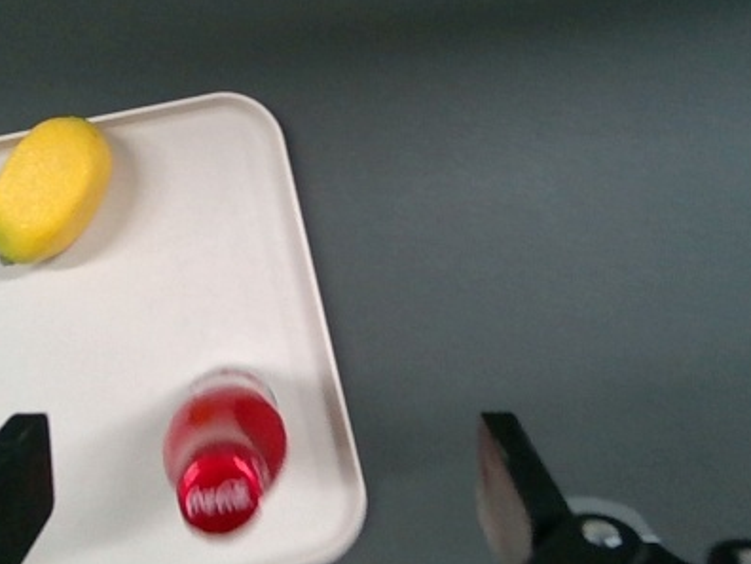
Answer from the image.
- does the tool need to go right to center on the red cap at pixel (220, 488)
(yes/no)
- no
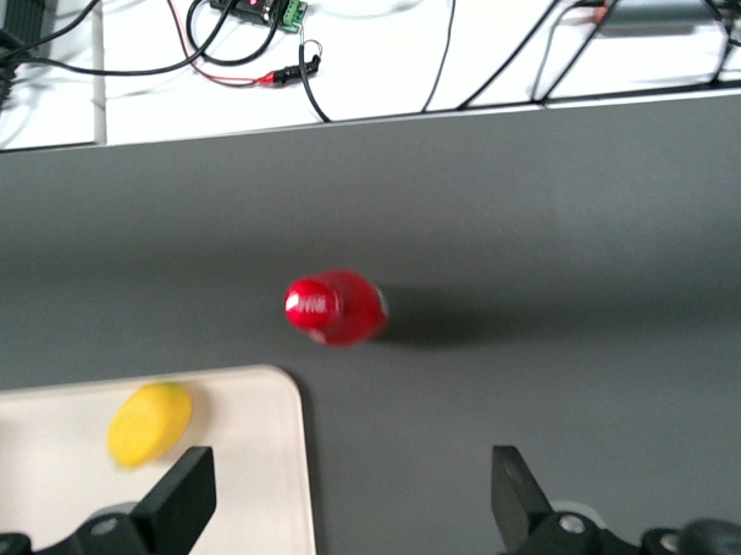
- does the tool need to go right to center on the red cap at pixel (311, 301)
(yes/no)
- no
